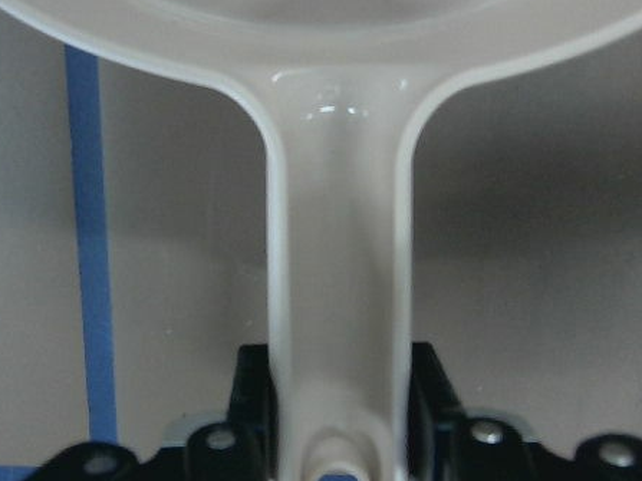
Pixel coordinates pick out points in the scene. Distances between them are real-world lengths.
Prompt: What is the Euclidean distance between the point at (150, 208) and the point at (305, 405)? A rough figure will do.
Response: Approx. 9 cm

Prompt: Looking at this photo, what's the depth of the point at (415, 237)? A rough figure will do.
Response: Approx. 22 cm

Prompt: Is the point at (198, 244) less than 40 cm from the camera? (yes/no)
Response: Yes

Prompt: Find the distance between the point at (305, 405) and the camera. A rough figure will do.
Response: Approx. 15 cm

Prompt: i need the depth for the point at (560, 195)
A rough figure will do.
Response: Approx. 22 cm

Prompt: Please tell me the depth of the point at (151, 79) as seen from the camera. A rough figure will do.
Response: Approx. 20 cm

